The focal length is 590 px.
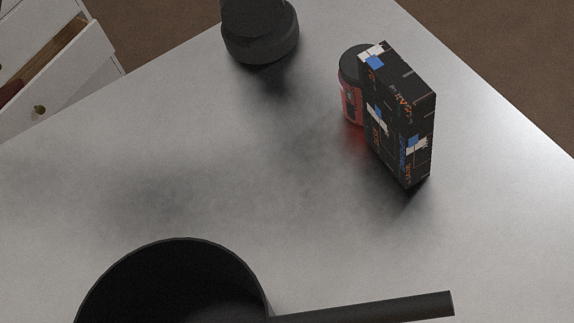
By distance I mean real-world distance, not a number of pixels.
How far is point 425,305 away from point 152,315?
1.106 feet

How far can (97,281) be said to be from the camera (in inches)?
23.68

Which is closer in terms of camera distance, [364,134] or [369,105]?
[369,105]

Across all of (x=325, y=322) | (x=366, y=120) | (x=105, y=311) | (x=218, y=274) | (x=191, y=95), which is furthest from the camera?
(x=191, y=95)

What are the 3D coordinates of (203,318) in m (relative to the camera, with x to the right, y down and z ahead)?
(-0.096, 0.181, 0.679)

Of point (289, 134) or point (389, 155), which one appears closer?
point (389, 155)

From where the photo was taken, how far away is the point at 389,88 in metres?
0.606

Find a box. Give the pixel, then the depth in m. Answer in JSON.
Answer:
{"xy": [396, 113], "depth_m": 0.616}

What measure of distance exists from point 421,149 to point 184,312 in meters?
0.332

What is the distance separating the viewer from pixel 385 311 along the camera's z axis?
517 mm

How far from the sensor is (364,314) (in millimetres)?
522

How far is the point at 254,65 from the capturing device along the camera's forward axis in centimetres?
87.5

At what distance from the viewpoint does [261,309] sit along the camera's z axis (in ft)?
2.206

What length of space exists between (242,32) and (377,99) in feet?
0.859

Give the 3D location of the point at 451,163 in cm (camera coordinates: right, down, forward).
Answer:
(20.6, 0.3, 73.5)

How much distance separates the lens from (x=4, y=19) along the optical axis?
152.0 centimetres

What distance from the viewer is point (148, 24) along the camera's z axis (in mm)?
2088

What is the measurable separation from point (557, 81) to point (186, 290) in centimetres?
138.2
